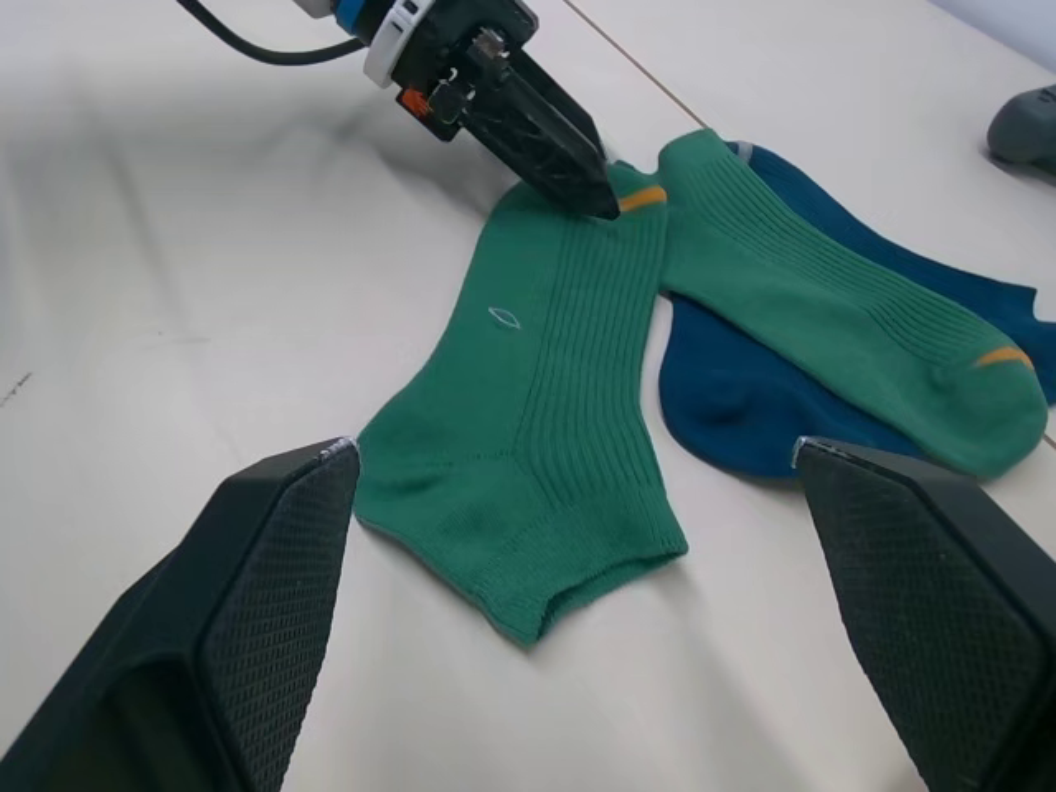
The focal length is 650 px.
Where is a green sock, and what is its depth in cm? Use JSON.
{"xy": [512, 471], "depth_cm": 20.8}
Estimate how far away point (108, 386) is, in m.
0.205
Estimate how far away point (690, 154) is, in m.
0.314
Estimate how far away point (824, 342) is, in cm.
27.0
